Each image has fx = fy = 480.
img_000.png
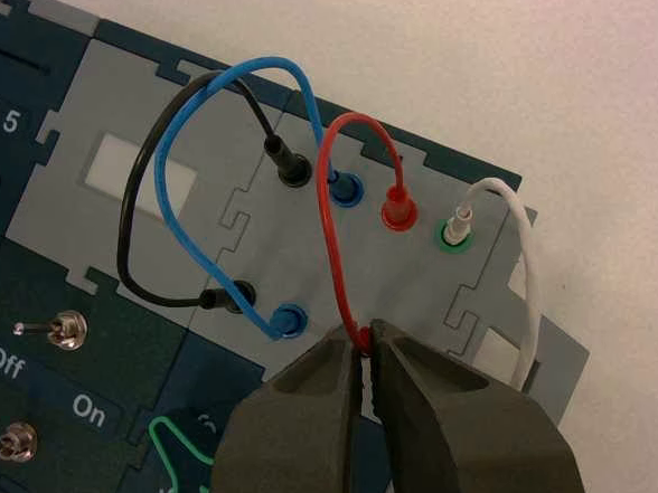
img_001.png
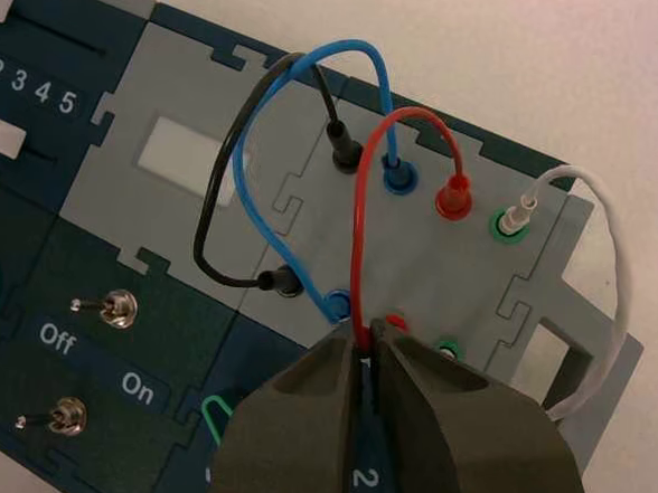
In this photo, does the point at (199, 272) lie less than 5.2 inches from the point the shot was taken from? no
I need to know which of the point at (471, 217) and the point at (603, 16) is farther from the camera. the point at (603, 16)
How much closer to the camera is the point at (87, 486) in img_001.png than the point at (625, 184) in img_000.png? 1.9 inches
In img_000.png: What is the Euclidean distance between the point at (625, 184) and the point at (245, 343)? 8.5 inches
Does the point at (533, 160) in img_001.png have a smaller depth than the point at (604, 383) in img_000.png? yes
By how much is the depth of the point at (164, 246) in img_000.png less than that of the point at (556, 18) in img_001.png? 2.6 inches
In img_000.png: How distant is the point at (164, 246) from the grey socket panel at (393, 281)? 3.8 inches
